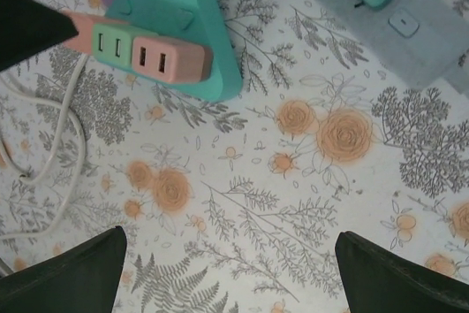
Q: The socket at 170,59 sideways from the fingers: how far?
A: 0.041 m left
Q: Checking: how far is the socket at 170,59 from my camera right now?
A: 0.233 m
